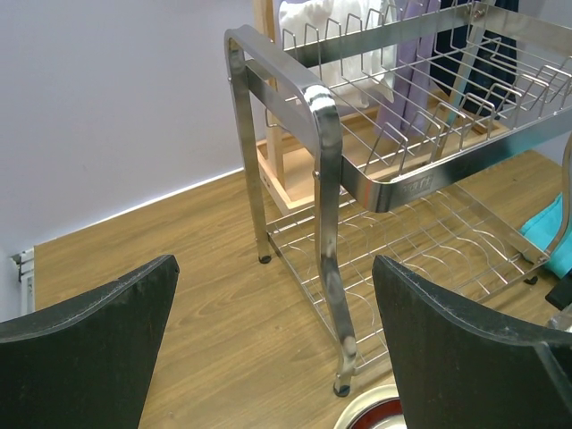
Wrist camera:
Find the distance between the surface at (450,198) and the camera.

around 29.1 inches

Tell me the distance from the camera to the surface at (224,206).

around 29.9 inches

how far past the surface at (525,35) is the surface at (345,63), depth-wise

around 4.6 inches

